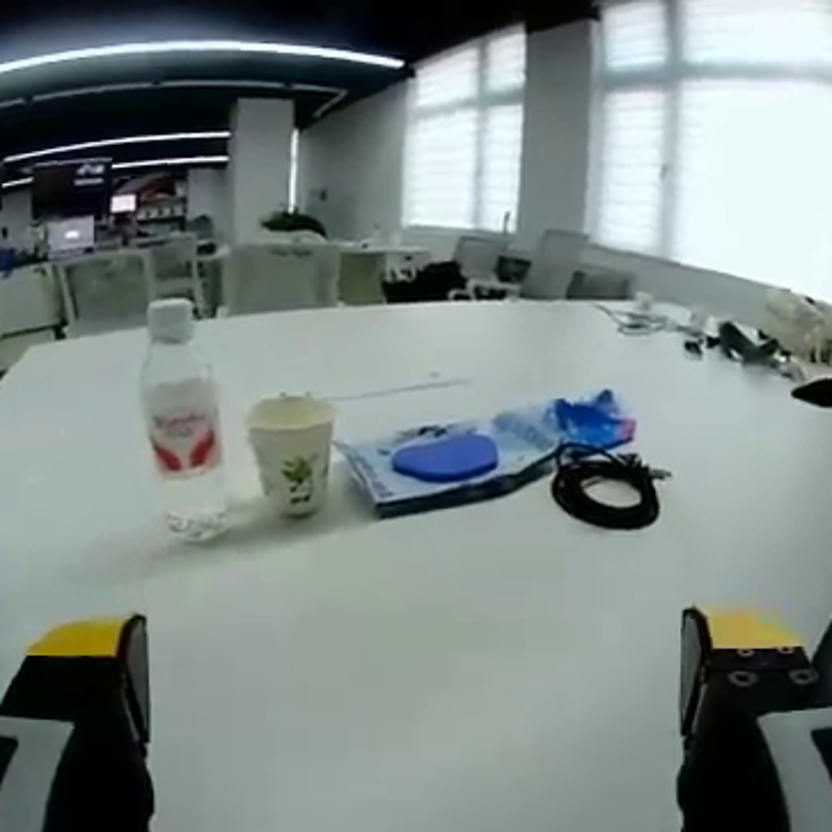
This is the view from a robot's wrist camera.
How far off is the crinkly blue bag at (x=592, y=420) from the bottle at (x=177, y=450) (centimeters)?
The bottle at (x=177, y=450) and the crinkly blue bag at (x=592, y=420) sit about 46.7 cm from each other.
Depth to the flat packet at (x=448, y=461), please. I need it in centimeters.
Relative to the camera, the flat packet at (x=448, y=461) sits at a depth of 45.7 cm.
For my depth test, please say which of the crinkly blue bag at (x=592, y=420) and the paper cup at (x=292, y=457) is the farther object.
Looking at the crinkly blue bag at (x=592, y=420) and the paper cup at (x=292, y=457), the one further back is the crinkly blue bag.
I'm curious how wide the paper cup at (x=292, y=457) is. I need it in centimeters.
To fit around the paper cup at (x=292, y=457), the fingers should spread 5.9 cm.
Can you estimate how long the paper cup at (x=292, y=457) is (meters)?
From one end to the other, the paper cup at (x=292, y=457) is roughly 0.101 m.
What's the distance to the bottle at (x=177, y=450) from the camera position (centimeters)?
The camera is separated from the bottle at (x=177, y=450) by 30.7 cm.
